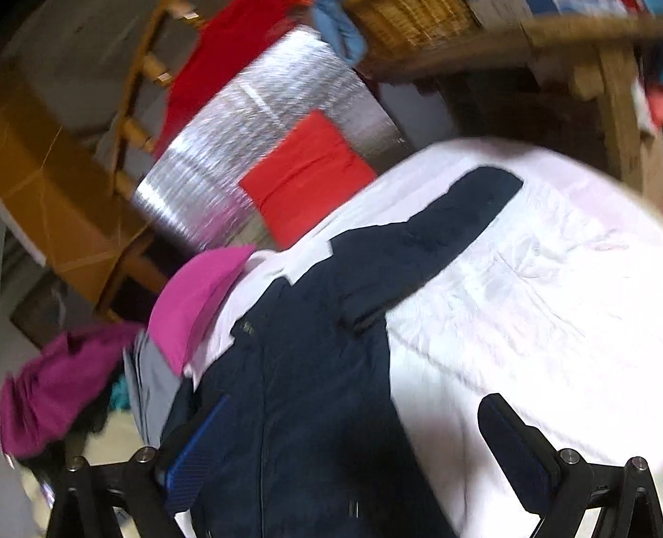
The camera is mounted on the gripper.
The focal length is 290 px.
So how far is the spot at x=493, y=275 from the spot at x=130, y=431? (in inches) Roughly is fine. Tell me briefly.

The spot at x=493, y=275 and the spot at x=130, y=431 sit about 41 in from each other.

what depth is the spot at x=359, y=424 at
(in inches) Roughly is fine. Tell me briefly.

Relative to the camera, the spot at x=359, y=424 sits at a depth of 11 in.

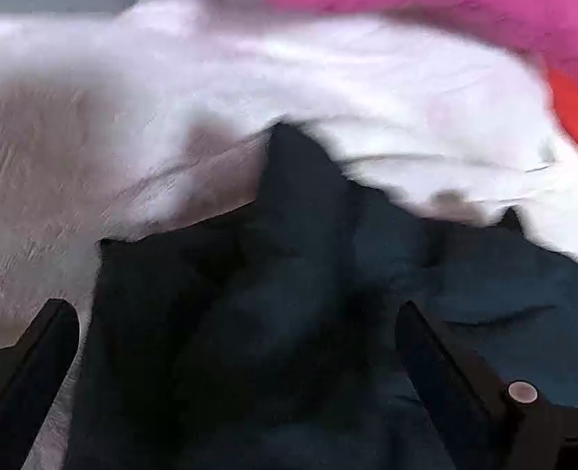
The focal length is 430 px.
So how far is the spot at x=178, y=210 from the spot at x=549, y=326? (in inches) Roughly is fine. Tell me briefly.

The spot at x=178, y=210 and the spot at x=549, y=326 sit about 6 in from each other.

what depth is the spot at x=178, y=210 at
(in inches) Roughly is fine. Tell me briefly.

Relative to the camera, the spot at x=178, y=210 sits at a depth of 7 in.

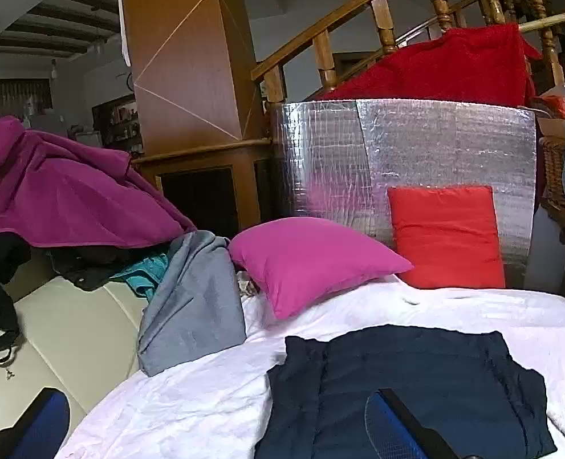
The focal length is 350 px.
So how far is the spot at x=437, y=169 from the spot at x=375, y=165? (in inches) Roughly is fine. Tell me briefly.

The spot at x=437, y=169 and the spot at x=375, y=165 sit about 9 in from each other.

what depth is the spot at x=398, y=247 at
(in inches) Roughly is fine. Tell me briefly.

Relative to the camera, the spot at x=398, y=247 sits at a depth of 44 in.

